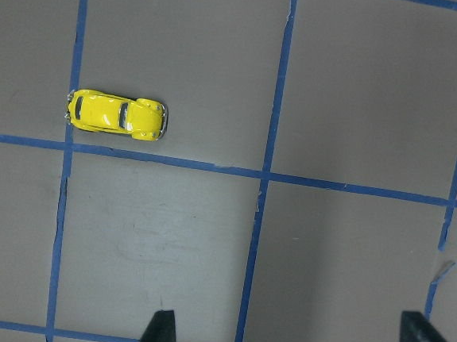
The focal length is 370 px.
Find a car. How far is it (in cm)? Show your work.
Position in the image: (94, 111)
Endpoints: (68, 106), (166, 123)
Size in pixels = √((166 - 68)² + (123 - 106)²) = 99 px
True size ≈ 11.2 cm
Distance = focal length × true size / size in pixels = 370 × 11.2 / 99 = 41.9 cm
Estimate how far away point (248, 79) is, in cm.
44.8
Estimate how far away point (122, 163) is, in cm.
45.6
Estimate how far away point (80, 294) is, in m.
0.470
